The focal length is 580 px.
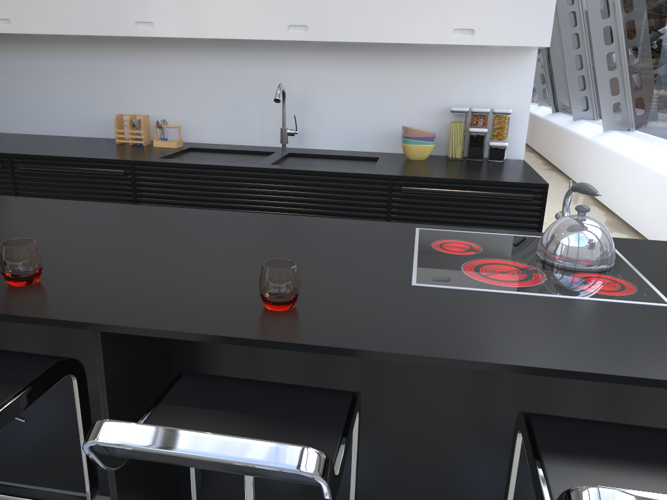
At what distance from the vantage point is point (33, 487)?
1.96 m

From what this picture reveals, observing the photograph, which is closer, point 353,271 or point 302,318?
point 302,318

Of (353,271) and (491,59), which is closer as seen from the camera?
(353,271)

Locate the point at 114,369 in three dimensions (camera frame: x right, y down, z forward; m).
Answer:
(-0.50, 0.27, 1.31)

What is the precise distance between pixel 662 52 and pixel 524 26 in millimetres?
3345

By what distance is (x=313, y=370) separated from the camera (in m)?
1.55

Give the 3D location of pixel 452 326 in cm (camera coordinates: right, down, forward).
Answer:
(26, 17, 127)

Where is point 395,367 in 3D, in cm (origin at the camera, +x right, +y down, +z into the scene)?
(16, 31, 151)

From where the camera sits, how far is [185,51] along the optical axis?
379cm

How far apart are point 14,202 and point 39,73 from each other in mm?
2220

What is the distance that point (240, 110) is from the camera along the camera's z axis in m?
3.85

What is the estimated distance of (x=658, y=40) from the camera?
18.5ft

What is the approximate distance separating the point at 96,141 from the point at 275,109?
48.2 inches

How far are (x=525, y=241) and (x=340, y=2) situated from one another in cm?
199

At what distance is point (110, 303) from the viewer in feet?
4.38

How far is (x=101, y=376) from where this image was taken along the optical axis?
1271mm

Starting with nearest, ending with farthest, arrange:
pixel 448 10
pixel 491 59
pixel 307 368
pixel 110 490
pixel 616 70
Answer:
pixel 110 490
pixel 307 368
pixel 448 10
pixel 491 59
pixel 616 70

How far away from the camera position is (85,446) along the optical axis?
902mm

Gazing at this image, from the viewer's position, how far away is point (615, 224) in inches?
219

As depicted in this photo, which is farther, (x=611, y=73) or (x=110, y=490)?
(x=611, y=73)

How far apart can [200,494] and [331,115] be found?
2786 millimetres

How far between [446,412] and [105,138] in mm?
3366

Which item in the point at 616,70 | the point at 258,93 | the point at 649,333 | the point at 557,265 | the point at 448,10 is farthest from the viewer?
the point at 616,70
